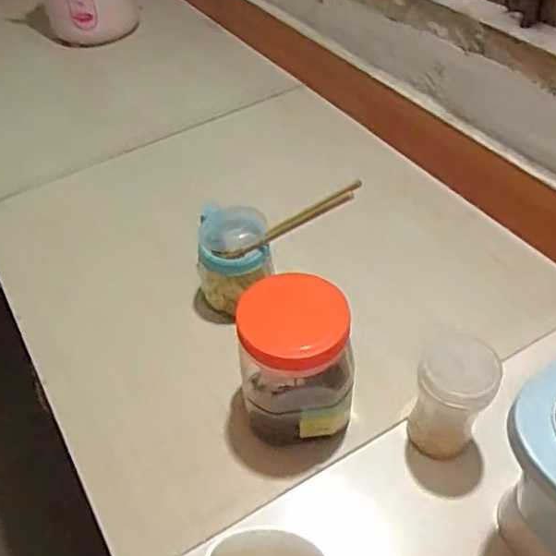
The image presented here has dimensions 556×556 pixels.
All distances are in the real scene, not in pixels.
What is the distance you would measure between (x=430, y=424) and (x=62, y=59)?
1.134 meters

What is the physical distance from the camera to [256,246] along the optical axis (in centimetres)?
64.1

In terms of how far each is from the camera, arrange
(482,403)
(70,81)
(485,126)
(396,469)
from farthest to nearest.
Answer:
(70,81), (485,126), (396,469), (482,403)

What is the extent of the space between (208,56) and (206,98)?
0.323 ft

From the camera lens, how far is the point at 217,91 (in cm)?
153.6

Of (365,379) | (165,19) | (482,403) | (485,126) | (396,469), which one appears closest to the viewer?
(482,403)

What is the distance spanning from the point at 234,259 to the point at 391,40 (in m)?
0.430

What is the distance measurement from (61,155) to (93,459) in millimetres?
739

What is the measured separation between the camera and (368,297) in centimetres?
67.6

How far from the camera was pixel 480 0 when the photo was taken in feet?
2.420

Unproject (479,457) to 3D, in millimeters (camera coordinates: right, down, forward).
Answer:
(185, 166, 559)

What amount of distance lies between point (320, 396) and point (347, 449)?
78mm

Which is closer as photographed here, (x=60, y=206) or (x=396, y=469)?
(x=396, y=469)

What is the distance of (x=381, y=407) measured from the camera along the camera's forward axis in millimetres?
597

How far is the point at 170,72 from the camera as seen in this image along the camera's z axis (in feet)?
4.684

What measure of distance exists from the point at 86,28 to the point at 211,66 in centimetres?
39.7

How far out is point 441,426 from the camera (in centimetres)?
54.3

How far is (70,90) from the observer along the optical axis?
125.2 centimetres

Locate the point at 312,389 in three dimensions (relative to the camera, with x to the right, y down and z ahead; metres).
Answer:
(0.030, 0.097, 0.522)

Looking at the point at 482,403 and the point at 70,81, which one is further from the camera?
the point at 70,81

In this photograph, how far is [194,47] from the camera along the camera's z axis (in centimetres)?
145.1

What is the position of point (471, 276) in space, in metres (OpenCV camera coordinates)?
(0.223, -0.001, 0.704)

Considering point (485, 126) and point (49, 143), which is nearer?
point (485, 126)
